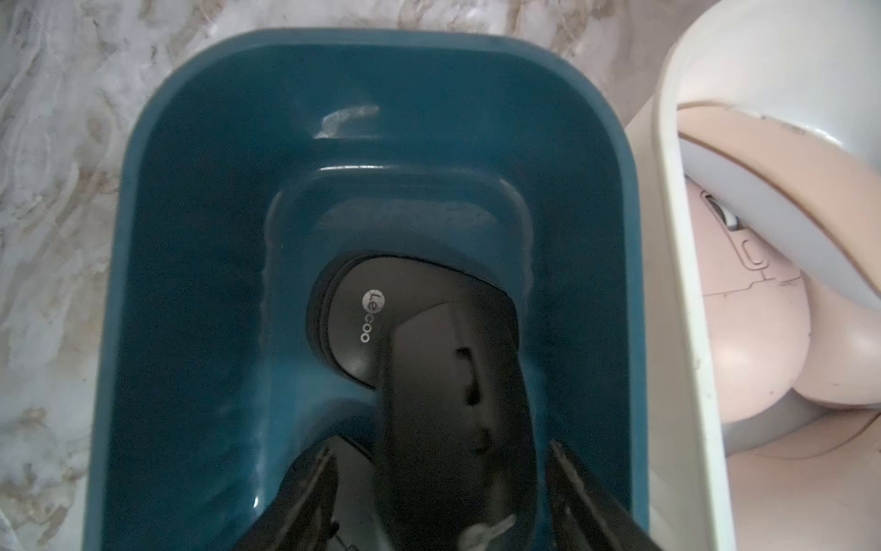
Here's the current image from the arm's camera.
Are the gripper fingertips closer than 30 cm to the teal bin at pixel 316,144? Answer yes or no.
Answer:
yes
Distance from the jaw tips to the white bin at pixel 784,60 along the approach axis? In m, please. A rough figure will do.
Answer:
About 0.08 m, forward only.
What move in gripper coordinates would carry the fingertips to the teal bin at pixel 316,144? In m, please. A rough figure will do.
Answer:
The gripper should go 0.05 m left, 0.08 m up and 0.09 m forward.
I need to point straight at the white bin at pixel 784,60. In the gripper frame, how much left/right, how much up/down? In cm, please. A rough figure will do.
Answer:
You'd move 14 cm right and 11 cm up.
